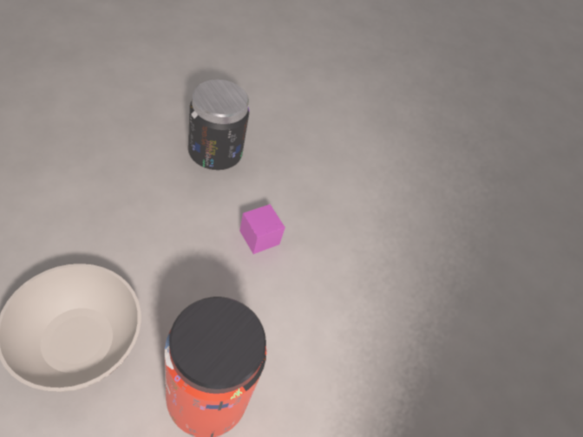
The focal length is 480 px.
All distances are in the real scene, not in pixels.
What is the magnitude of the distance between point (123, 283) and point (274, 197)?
238mm

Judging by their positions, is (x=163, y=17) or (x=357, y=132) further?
(x=163, y=17)

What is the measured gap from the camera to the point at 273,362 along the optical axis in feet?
1.65

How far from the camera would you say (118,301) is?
19.17 inches

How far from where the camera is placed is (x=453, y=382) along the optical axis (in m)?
0.53

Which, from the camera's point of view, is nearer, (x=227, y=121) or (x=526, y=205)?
(x=227, y=121)

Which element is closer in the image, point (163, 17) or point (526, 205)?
point (526, 205)

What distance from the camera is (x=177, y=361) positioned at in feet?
1.13

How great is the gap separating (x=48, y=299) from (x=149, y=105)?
0.33 metres

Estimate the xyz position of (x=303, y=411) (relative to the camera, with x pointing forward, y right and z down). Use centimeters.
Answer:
(48.1, 1.1, 19.2)

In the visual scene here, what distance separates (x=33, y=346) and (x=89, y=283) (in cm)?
7.8

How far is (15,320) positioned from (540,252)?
64.3cm

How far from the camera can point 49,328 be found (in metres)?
0.47

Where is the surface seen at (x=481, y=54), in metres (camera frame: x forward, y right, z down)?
(0.960, 0.368, -0.320)

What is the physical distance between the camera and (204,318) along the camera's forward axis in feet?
1.20

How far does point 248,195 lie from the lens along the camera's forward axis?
63.2 cm

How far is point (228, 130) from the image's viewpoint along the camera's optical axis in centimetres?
58.6
